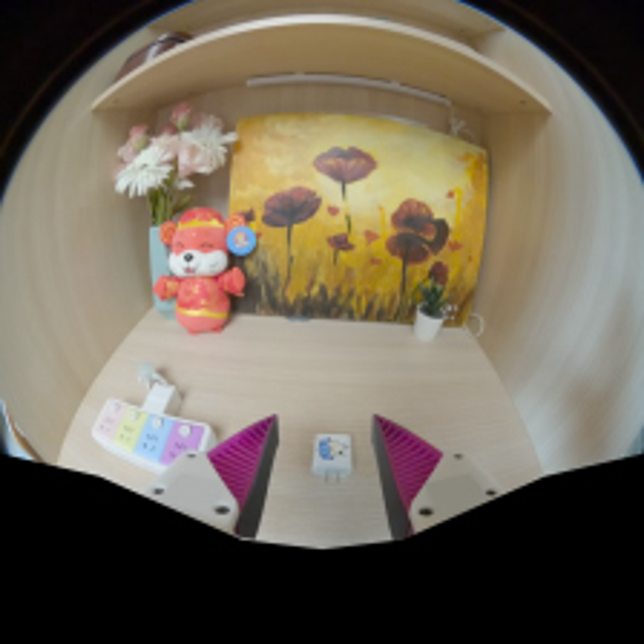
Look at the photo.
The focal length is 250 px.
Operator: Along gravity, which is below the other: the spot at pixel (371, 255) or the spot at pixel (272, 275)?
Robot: the spot at pixel (272, 275)
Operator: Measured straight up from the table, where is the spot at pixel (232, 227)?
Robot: 20.1 cm
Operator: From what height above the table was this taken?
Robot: 30.6 cm
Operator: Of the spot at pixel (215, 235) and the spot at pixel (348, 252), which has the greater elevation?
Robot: the spot at pixel (215, 235)
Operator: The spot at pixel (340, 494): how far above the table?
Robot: 0.0 cm
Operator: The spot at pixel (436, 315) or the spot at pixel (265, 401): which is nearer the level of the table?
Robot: the spot at pixel (265, 401)
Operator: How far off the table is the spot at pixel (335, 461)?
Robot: 2.8 cm
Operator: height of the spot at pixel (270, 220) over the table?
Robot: 20.7 cm
